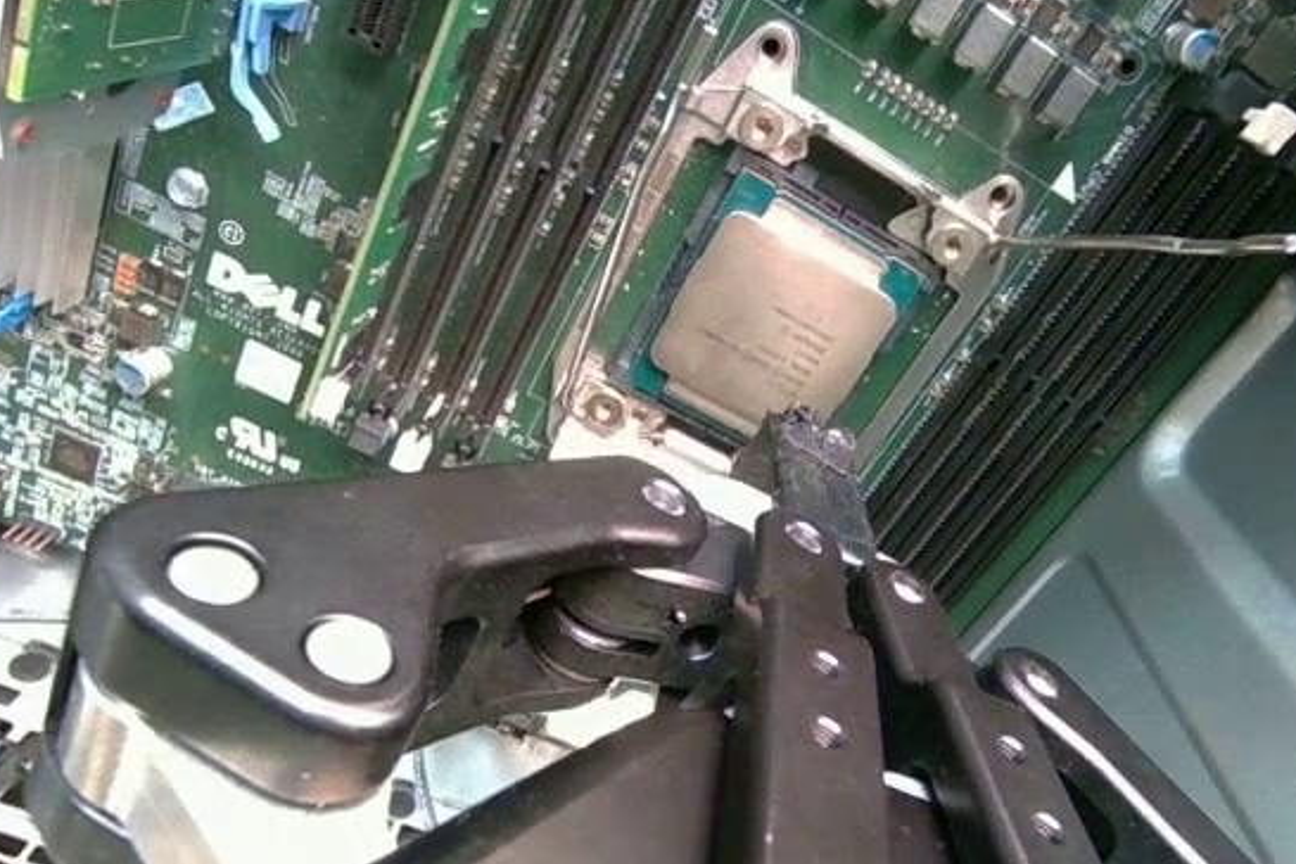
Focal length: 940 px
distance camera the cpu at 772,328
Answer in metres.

About 0.201 m

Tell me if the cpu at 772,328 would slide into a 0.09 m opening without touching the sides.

Yes

